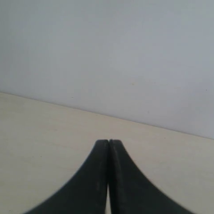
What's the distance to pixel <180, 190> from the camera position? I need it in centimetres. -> 47.5
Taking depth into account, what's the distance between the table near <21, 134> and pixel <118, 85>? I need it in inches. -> 11.9
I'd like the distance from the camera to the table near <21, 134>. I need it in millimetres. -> 498
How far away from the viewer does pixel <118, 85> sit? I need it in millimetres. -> 653
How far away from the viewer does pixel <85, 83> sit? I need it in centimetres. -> 64.8
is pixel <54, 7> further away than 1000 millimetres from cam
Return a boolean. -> False
